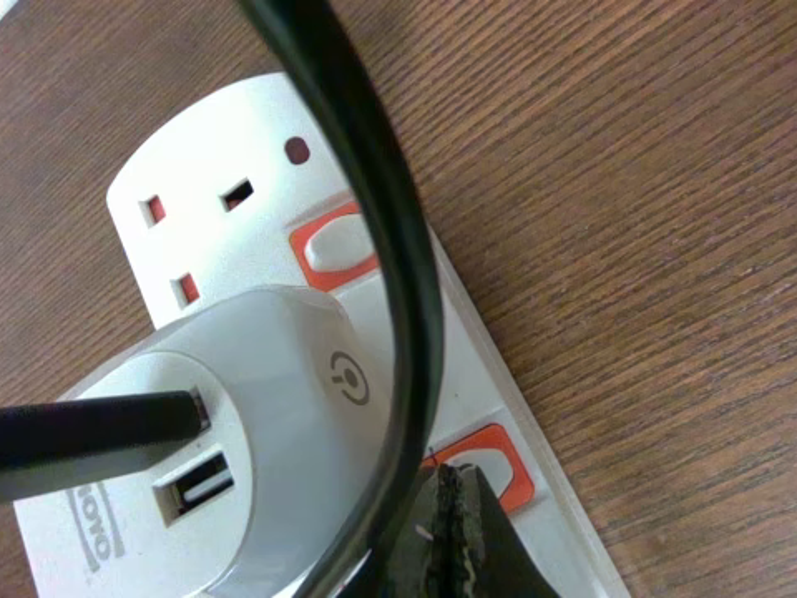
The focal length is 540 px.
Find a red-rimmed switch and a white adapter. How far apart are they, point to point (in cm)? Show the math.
Red-rimmed switch: pixel (331, 243), depth: about 11.2 cm
White adapter: pixel (213, 524), depth: about 7.6 cm
Difference in the image plane: about 4.4 cm
Depth difference = 11.2 - 7.6 = 3.6 cm
Straight-line distance = sqrt(difference in the image plane^2 + depth difference^2) = sqrt(4.4^2 + 3.6^2) = 5.7 cm
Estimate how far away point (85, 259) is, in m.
0.17
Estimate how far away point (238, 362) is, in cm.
7.8
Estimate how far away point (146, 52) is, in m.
0.17
